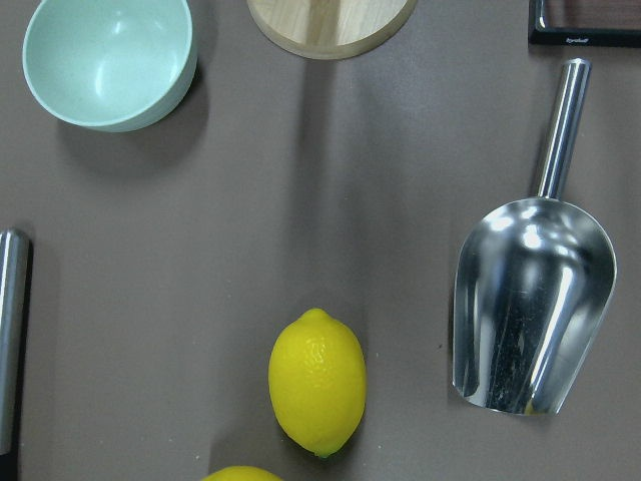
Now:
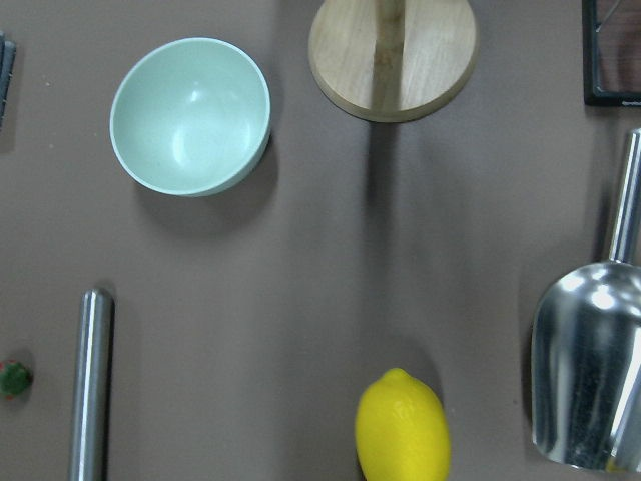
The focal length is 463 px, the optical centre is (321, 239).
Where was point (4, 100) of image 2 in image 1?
out of view
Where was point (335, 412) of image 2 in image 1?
[257, 357]
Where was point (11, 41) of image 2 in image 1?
out of view
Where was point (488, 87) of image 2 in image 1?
[429, 23]
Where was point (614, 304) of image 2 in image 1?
[542, 243]
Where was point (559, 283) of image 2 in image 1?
[487, 221]
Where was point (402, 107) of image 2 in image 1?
[338, 42]
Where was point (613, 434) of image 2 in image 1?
[534, 377]
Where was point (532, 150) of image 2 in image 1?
[471, 90]
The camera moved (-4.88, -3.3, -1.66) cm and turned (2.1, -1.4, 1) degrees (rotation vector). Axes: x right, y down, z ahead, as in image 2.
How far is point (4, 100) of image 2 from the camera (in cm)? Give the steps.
Match in image 1: out of view, so can't triangulate
Depth by eye: about 46.6 cm
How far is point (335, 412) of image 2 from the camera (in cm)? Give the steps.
Match in image 1: (257, 357)
Lens distortion: small
Corrected for the turn = (257, 357) rotated by (-2.1, 1.4, -1) degrees = (270, 376)
Disparity in x = 270 - 335 = -65 px
Pixels from centre = 270 - 321 = -51 px
Depth = (focal length * move right - pixels from centre * move ahead) / disparity = (463 * (-4.88) - (-51) * (-1.66)) / (-65) = (-2259.44 - 84.66) / (-65) = -2344.1 / (-65) = 36.1 cm
